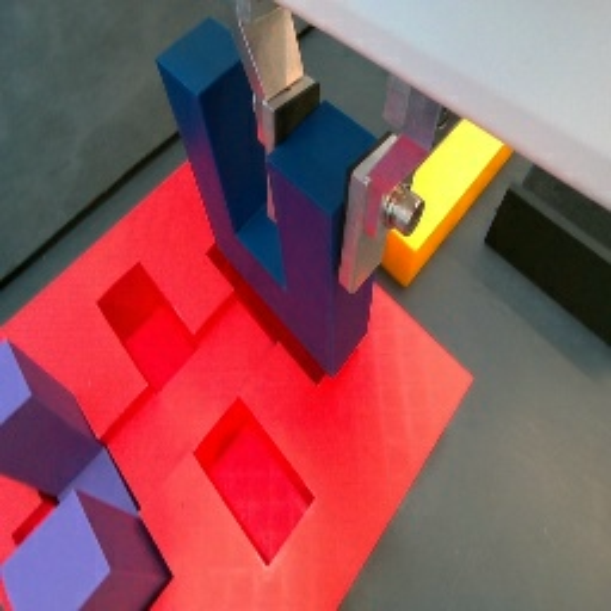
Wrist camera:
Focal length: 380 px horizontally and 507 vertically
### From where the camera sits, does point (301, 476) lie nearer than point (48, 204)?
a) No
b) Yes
b

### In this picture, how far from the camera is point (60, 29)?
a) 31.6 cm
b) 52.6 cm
a

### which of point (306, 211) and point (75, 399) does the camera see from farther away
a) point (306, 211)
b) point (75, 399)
b

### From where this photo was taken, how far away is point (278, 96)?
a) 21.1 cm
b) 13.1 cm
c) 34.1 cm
b

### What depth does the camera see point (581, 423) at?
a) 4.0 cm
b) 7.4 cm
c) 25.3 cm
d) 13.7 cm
c

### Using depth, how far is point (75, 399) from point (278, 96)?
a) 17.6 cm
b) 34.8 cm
a

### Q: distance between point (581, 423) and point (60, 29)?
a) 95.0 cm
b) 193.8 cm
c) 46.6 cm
c

